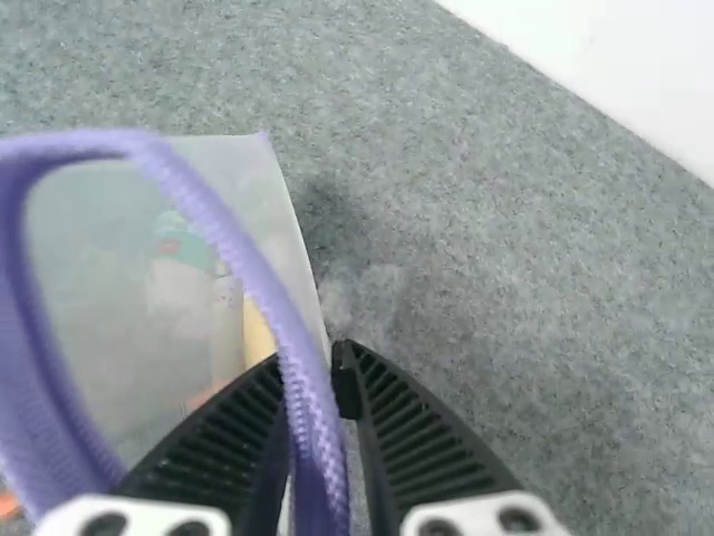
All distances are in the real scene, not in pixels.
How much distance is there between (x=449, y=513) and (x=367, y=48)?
0.36 metres

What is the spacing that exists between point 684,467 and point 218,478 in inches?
11.36

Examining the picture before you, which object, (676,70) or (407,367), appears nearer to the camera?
(407,367)

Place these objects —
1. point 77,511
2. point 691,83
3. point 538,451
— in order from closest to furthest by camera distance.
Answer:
point 77,511
point 538,451
point 691,83

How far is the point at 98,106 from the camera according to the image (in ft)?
1.10

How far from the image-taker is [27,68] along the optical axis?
343 mm

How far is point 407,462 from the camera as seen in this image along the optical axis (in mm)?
91

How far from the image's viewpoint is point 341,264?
1.008 feet

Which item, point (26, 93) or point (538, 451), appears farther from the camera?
point (26, 93)

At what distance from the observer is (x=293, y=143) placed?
1.112ft

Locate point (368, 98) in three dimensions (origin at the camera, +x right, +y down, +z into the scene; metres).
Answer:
(0.001, -0.121, 0.360)

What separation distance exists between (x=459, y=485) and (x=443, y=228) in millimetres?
249

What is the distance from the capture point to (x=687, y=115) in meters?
0.34

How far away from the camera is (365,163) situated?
1.107 ft

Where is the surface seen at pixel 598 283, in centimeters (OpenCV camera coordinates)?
(14.5, 0.9, 31.8)

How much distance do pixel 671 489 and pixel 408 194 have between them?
0.739 feet

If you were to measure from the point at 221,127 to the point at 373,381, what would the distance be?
0.27 metres

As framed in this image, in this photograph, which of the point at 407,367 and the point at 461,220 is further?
the point at 461,220

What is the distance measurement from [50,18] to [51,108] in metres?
0.09

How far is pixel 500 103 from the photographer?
37.0 centimetres

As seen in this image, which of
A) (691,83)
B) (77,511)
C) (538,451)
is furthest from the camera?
(691,83)

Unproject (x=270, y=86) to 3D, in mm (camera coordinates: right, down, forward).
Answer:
(-69, -128, 355)

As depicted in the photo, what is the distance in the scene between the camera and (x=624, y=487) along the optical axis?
0.27 metres
